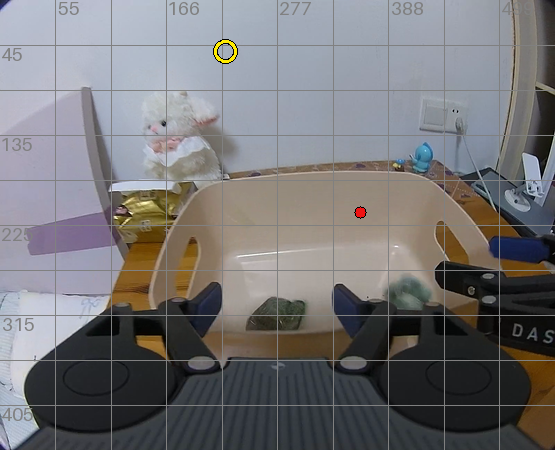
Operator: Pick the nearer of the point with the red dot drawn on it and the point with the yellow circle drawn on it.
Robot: the point with the red dot drawn on it
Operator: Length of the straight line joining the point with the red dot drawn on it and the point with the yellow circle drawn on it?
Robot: 40.8 cm
